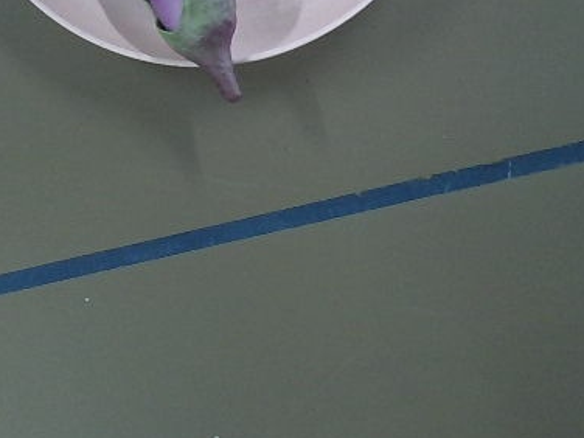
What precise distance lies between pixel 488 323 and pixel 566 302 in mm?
38

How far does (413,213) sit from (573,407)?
0.408 feet

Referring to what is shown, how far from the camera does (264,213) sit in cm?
35.8

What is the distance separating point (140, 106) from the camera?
347mm

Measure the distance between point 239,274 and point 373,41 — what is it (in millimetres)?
131

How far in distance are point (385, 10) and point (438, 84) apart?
4.4 cm

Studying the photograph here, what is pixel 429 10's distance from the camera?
13.56 inches

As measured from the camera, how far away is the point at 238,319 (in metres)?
0.37

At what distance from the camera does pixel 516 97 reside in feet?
1.16

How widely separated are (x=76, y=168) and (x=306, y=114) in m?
0.12

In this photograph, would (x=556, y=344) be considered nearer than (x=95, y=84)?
No

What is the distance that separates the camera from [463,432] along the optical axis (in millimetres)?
379

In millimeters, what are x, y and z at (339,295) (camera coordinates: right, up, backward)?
(23, -38, -366)

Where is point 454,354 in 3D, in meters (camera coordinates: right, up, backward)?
(0.079, -0.066, -0.372)

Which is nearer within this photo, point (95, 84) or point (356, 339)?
point (95, 84)

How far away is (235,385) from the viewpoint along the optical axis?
37.2 centimetres

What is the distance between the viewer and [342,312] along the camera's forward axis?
367 mm

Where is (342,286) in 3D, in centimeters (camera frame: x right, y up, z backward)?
(2.5, -3.3, -36.5)

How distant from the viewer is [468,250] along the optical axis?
0.36 metres

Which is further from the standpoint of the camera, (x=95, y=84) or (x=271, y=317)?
(x=271, y=317)

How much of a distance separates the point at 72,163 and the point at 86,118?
24 millimetres
